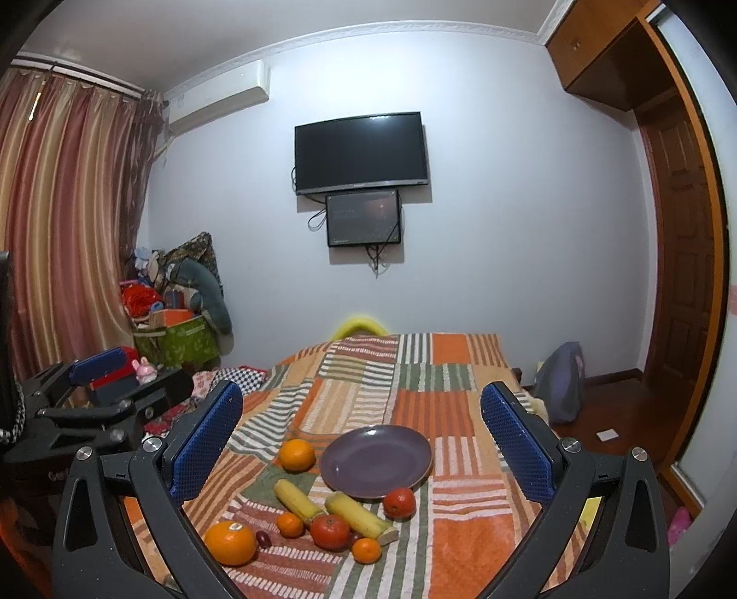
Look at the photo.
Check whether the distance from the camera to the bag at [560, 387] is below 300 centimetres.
Yes
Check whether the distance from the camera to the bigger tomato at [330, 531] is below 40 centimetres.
Yes
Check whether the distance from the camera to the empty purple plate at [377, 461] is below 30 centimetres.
No
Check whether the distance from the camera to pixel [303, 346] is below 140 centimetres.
No
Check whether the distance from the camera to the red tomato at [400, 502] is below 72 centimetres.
Yes
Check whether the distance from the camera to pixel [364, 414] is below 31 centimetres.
No
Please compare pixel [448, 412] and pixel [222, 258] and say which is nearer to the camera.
pixel [448, 412]
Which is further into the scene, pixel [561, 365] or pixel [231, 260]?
pixel [231, 260]
